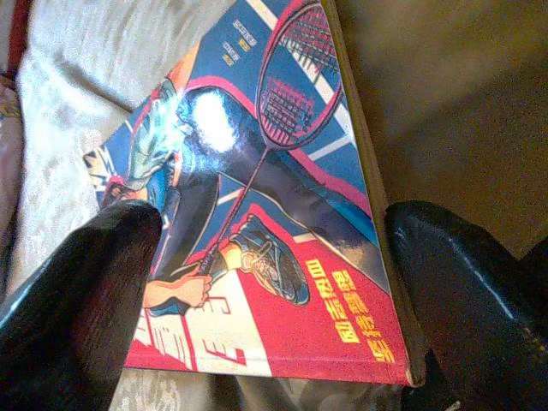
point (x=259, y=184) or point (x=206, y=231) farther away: point (x=206, y=231)
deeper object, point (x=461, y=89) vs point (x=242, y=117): point (x=242, y=117)
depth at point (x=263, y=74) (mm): 130
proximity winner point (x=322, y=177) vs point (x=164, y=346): point (x=322, y=177)
